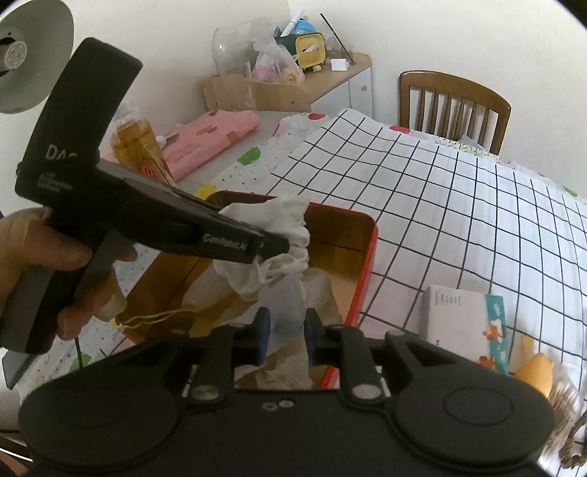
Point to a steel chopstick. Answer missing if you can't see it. missing
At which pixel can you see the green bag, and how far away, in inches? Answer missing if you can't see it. missing
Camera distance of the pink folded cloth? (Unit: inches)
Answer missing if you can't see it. 21.0
